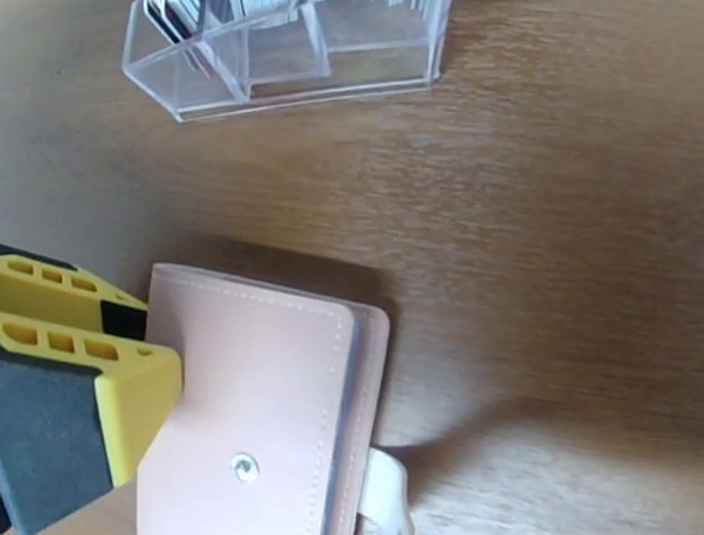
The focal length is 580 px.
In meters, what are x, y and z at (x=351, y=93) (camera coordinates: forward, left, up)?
(0.168, 0.001, 0.052)

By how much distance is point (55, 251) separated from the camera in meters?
0.224

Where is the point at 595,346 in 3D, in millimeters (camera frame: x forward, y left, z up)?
(141, -63, -21)

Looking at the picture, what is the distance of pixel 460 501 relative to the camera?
6.09 inches

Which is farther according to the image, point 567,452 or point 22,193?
point 22,193

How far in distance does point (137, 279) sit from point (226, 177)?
2.10 inches

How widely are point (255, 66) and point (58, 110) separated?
0.128 metres

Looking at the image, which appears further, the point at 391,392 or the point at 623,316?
the point at 391,392

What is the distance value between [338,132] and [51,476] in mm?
128

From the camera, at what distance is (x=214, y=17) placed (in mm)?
134

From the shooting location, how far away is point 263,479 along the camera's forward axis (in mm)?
162

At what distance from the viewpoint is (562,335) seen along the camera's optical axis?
0.474ft

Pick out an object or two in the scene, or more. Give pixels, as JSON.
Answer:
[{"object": "clear slotted rack", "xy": [297, 67]}]

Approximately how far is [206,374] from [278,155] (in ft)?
0.232

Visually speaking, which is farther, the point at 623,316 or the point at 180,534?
the point at 180,534

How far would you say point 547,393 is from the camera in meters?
0.146

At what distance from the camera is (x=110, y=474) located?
0.449ft

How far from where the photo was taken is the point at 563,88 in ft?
0.472
